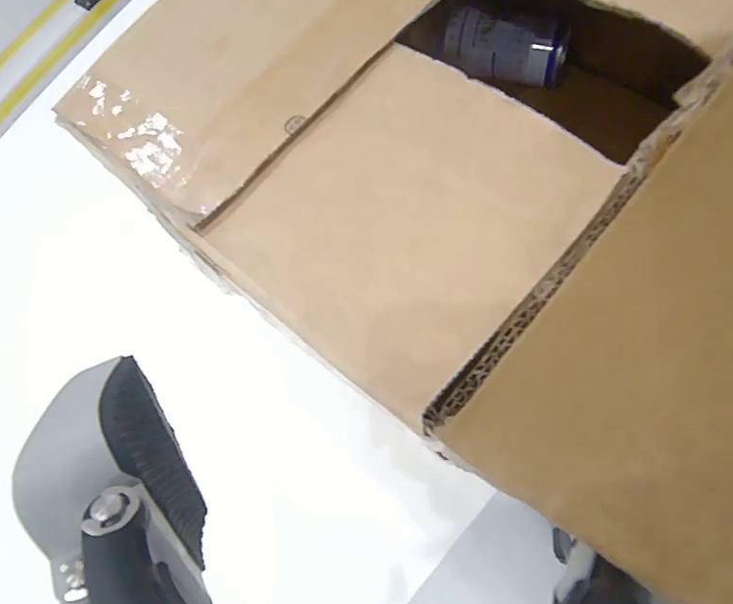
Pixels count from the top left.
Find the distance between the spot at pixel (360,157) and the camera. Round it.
Roughly 0.18 m from the viewpoint.
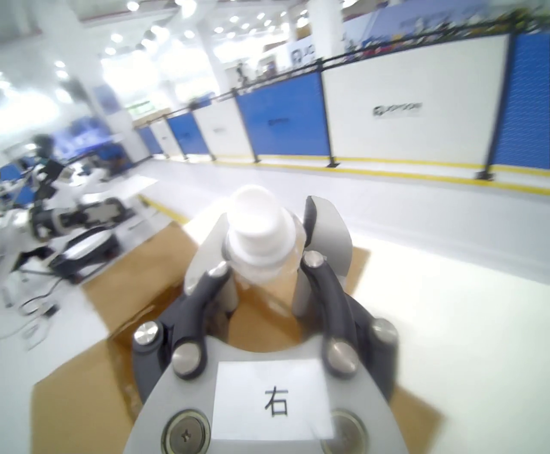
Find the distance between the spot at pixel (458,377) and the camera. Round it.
Roughly 0.28 m from the viewpoint.
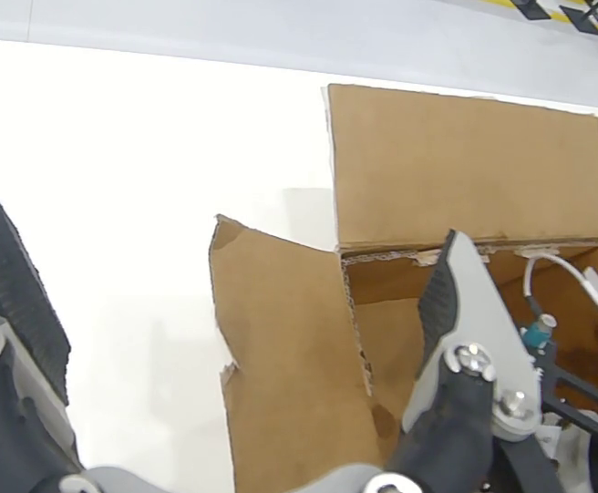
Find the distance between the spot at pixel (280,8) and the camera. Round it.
Roughly 1.90 m from the viewpoint.
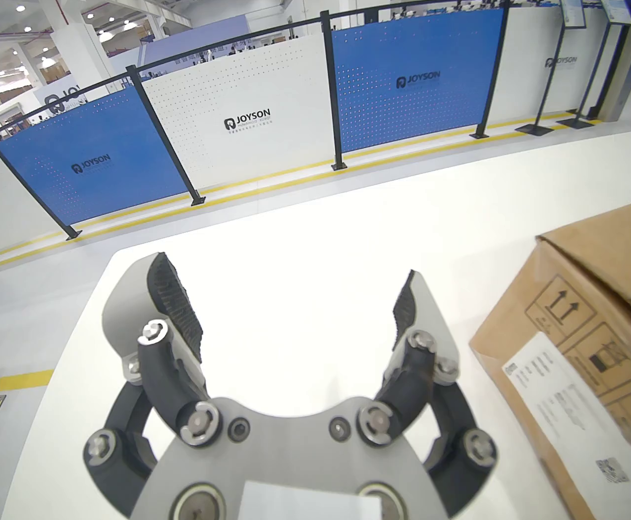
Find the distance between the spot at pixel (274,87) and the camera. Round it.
Roughly 1.87 m from the viewpoint.
